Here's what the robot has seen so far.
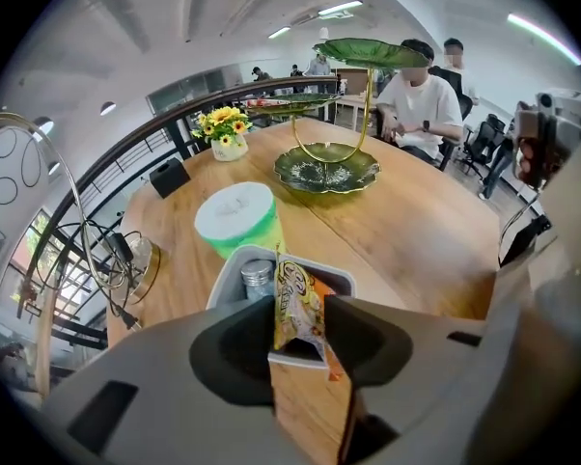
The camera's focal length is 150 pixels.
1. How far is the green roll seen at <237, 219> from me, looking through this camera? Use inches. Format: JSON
{"value_in": 5.8}
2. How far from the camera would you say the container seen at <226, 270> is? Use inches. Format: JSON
{"value_in": 5.2}
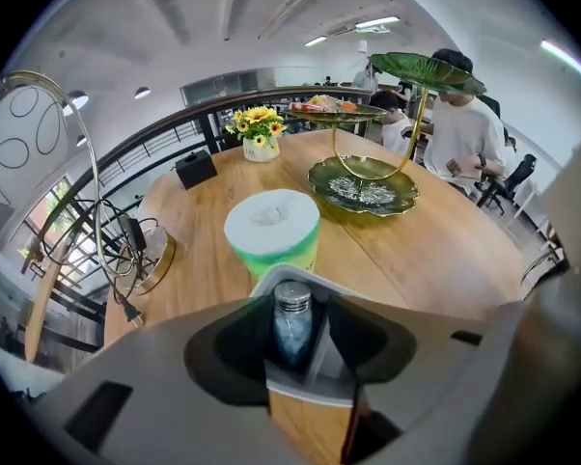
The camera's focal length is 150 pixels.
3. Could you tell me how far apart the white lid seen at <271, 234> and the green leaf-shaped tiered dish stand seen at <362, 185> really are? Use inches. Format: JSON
{"value_in": 11.1}
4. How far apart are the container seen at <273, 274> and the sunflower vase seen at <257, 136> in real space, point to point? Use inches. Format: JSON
{"value_in": 15.7}
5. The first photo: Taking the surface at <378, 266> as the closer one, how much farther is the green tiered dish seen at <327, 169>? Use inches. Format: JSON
{"value_in": 5.3}
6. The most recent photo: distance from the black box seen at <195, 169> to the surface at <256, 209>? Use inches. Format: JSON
{"value_in": 15.2}
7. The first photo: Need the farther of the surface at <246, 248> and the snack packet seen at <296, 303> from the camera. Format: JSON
{"value": "surface at <246, 248>"}
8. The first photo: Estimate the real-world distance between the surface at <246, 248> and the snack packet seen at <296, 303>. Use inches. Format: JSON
{"value_in": 3.0}
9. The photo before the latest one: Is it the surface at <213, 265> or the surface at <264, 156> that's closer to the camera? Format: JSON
{"value": "surface at <213, 265>"}
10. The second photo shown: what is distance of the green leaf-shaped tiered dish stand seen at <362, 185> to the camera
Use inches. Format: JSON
{"value_in": 12.2}
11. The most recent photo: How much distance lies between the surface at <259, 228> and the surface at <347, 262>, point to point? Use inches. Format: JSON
{"value_in": 5.9}
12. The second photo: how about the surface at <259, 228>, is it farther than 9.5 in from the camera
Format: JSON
{"value": false}
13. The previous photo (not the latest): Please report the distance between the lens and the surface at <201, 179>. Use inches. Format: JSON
{"value_in": 16.3}
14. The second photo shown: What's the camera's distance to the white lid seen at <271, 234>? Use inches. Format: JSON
{"value_in": 5.0}
